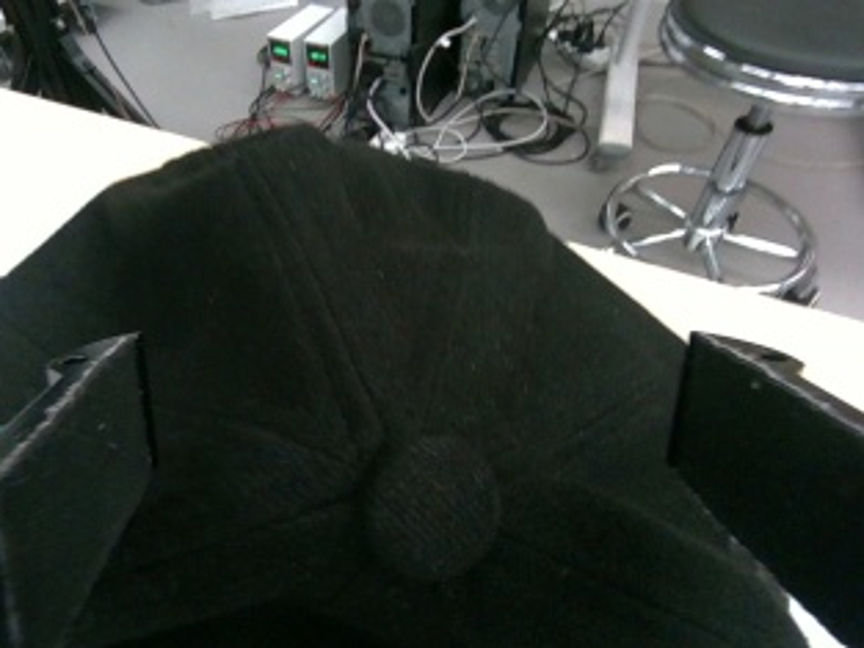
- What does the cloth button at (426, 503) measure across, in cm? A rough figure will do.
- 2 cm.
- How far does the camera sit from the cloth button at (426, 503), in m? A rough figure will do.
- 0.08 m.
